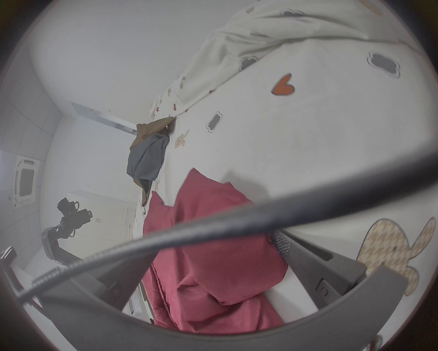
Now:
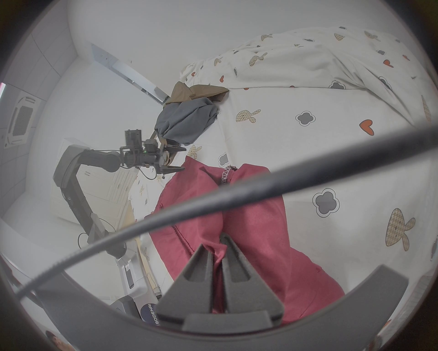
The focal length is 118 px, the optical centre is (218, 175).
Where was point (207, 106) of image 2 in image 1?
[158, 141]
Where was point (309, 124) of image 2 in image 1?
[216, 127]
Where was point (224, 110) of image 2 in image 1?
[171, 140]
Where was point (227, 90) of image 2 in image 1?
[174, 118]
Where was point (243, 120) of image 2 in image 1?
[178, 146]
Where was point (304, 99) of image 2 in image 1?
[217, 99]
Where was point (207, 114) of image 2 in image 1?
[159, 148]
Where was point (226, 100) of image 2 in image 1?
[174, 129]
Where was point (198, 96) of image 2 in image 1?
[149, 134]
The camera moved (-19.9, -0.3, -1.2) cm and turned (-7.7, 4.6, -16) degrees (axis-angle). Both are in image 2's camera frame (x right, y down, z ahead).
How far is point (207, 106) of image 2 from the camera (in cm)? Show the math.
Match in image 1: (158, 141)
Lens distortion: too large to triangulate
Estimated depth ≈ 44.5 cm
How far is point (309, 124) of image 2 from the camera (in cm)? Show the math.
Match in image 1: (216, 127)
Lens distortion: too large to triangulate
Estimated depth ≈ 21.5 cm
